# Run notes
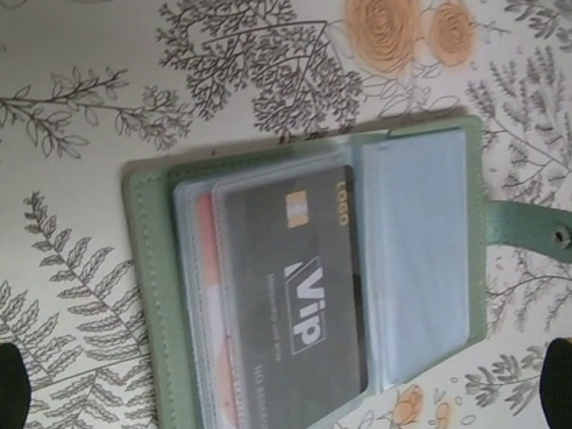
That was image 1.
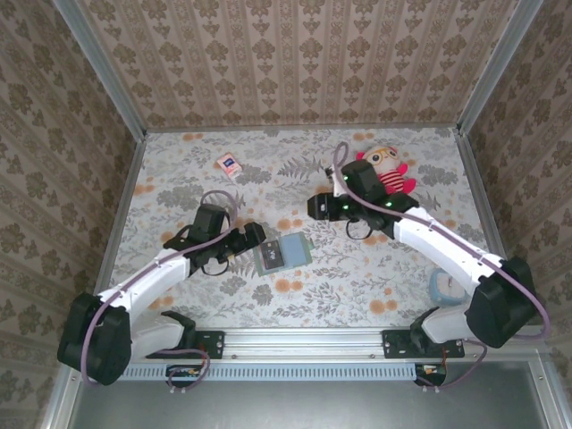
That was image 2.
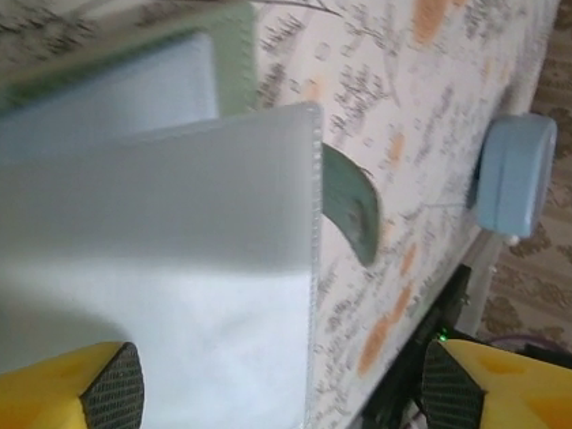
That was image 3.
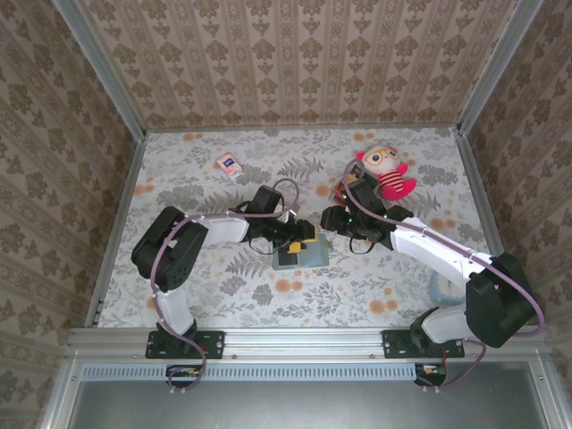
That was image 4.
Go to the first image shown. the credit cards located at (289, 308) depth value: 17.3 cm.
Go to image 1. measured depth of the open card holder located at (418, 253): 21.5 cm.
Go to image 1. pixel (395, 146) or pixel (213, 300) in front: Pixel (213, 300).
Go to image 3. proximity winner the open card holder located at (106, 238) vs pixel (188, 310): The open card holder located at (106, 238).
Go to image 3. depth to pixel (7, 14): 7.7 cm.
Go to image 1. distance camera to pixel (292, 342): 17.6 cm.
